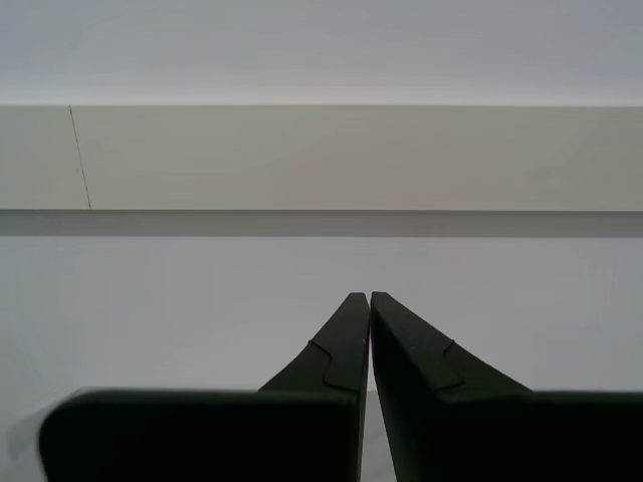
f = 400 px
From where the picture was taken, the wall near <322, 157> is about forty-six centimetres away.
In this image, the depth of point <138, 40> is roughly forty-two centimetres.
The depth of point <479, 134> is forty-five centimetres.
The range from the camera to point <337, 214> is fifty-two centimetres.
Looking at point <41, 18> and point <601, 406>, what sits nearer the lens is point <601, 406>.
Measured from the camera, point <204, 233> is fifty-two centimetres away.
